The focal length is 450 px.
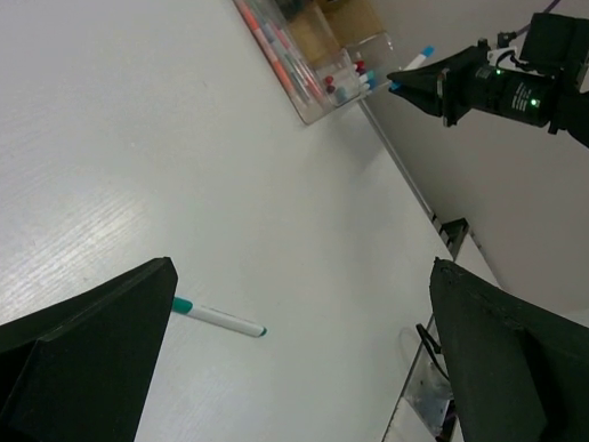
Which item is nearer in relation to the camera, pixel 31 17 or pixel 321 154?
pixel 31 17

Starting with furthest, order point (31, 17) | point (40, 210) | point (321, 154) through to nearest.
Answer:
point (321, 154), point (31, 17), point (40, 210)

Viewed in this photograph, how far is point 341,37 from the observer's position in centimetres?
77.7

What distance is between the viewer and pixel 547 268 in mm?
846

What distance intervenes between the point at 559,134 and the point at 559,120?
0.274 meters

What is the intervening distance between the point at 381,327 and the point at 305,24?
450 millimetres

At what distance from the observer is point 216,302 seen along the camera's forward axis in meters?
0.458

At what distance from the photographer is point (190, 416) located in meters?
0.408

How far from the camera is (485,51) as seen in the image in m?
0.548

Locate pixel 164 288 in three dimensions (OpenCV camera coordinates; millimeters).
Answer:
(-41, 21, 145)

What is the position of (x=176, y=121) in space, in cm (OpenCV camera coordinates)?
(-12.6, -10.7, 48.6)

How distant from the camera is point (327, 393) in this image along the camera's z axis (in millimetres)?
523

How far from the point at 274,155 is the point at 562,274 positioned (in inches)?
24.86

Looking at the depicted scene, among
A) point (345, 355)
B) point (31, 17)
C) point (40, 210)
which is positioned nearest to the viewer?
point (40, 210)

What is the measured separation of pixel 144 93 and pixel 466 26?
1.681 feet

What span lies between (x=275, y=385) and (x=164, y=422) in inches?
4.95

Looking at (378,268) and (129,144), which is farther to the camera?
(378,268)

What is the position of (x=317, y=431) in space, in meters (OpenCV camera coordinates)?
(0.026, 0.233, 0.499)

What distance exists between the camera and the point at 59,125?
1.314 ft

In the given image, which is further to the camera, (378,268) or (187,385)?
(378,268)

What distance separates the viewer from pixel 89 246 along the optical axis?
1.278ft

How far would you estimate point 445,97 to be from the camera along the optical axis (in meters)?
0.550

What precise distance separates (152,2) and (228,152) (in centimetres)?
18.8
